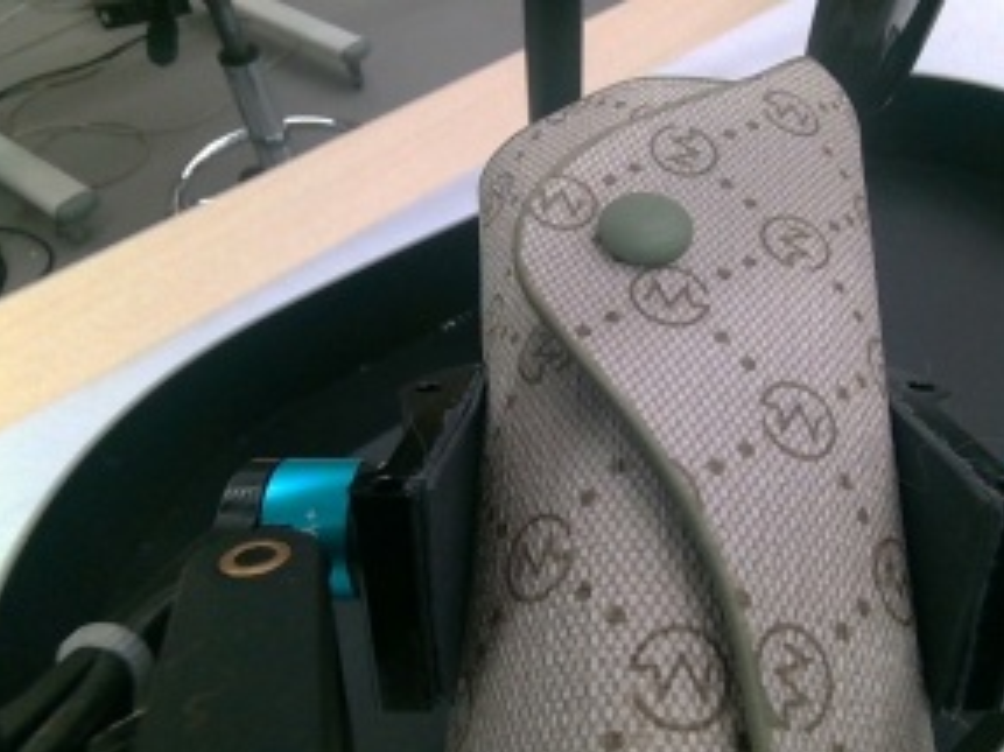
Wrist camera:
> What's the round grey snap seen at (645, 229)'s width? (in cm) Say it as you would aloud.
One centimetre
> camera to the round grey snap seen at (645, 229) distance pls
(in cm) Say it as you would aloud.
Nine centimetres
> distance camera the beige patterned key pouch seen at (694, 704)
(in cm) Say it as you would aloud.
Seven centimetres
